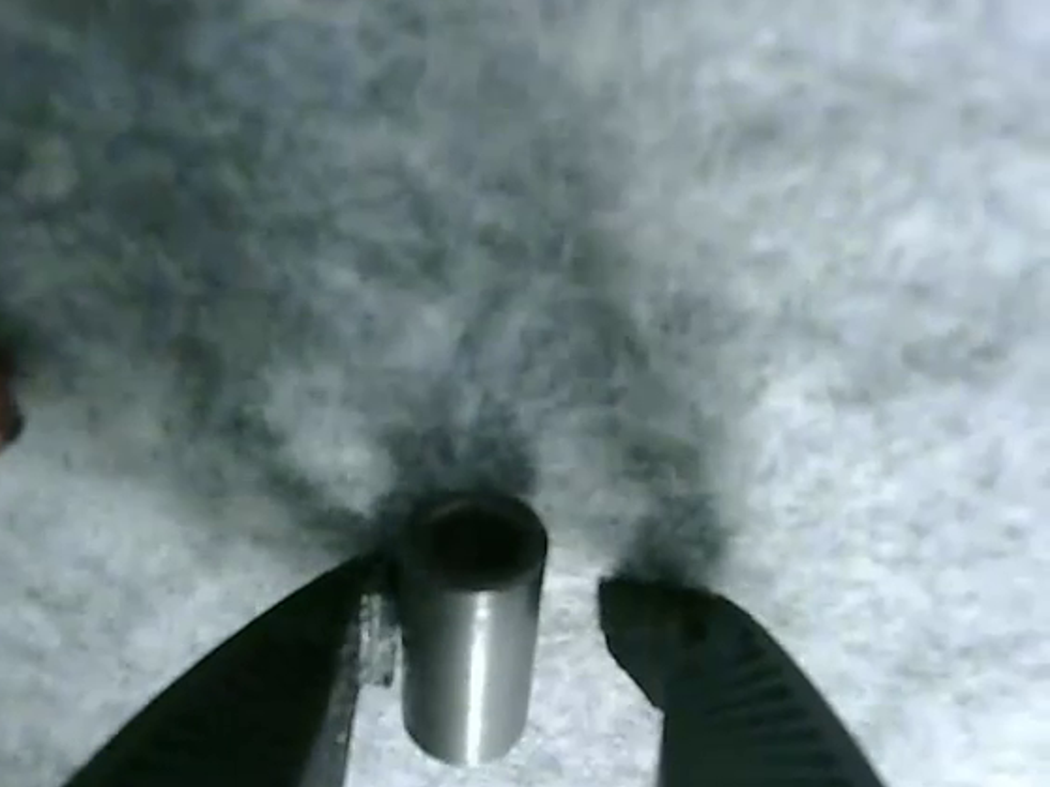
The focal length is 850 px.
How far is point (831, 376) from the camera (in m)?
0.08
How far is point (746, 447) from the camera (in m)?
0.09
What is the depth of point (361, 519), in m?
0.10
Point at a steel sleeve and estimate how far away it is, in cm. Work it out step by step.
Position in the image: (468, 650)
Opposite edges: (398, 621), (536, 637)
Apparent size = √((536 − 398)² + (637 − 621)²) = 139 px
Real size ≈ 1.7 cm
Distance from the camera = focal length × real size ÷ apparent size = 850 × 1.7 ÷ 139 = 10.4 cm
